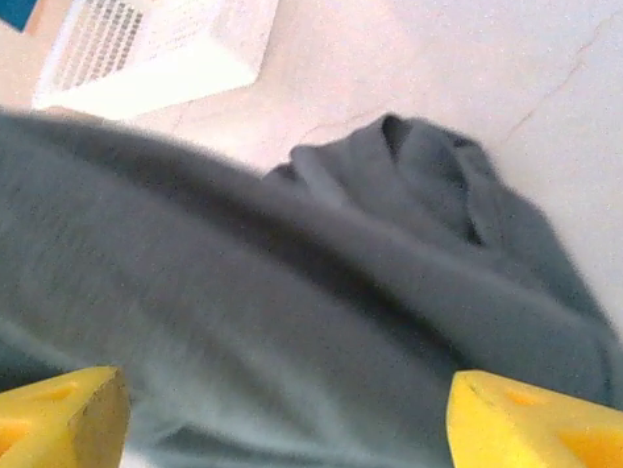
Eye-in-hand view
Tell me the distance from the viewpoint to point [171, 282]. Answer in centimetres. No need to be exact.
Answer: 10cm
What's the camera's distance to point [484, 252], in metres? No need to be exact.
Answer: 0.29m
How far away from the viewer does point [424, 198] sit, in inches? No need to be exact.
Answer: 13in
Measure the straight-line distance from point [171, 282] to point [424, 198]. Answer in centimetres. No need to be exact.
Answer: 25cm
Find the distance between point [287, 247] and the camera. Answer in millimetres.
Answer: 122mm
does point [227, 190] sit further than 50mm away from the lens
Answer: Yes
